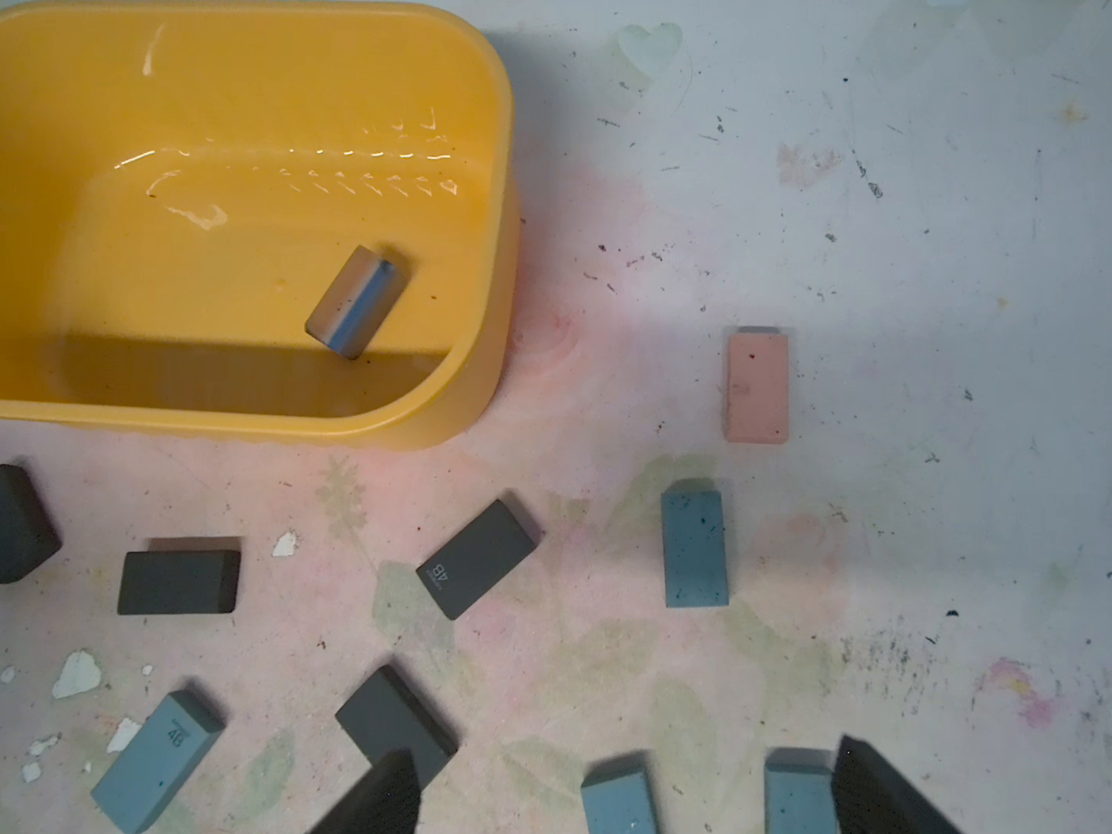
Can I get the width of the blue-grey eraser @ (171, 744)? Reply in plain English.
Looks like 0.027m.
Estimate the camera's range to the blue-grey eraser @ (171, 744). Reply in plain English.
It's roughly 0.210m from the lens.
